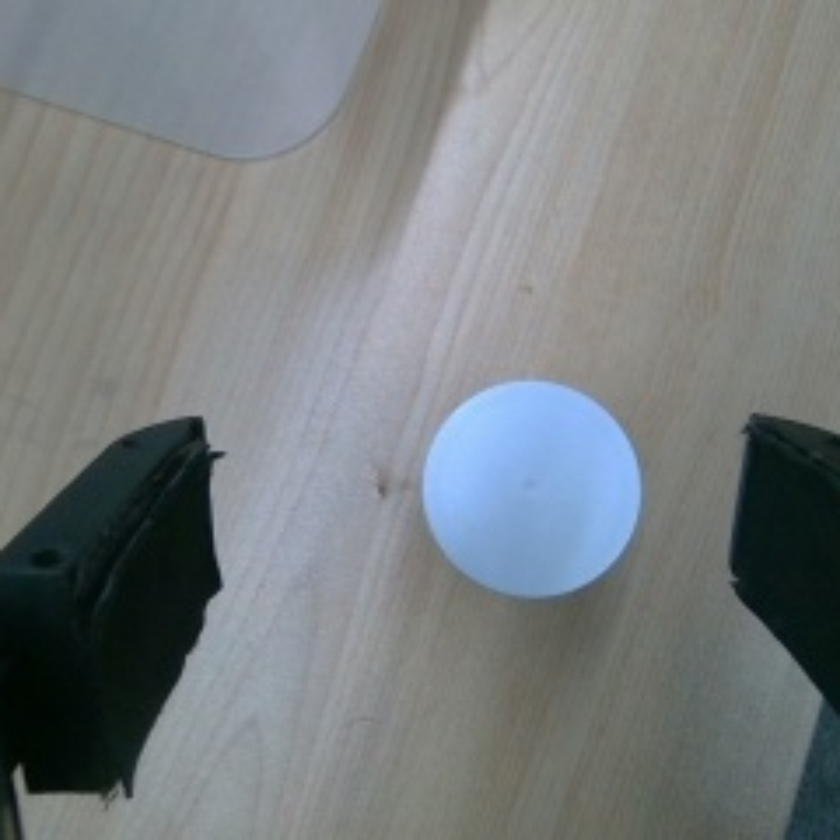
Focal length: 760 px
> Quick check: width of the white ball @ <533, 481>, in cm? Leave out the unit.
3.9
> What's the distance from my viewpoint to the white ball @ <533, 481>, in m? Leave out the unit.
0.140
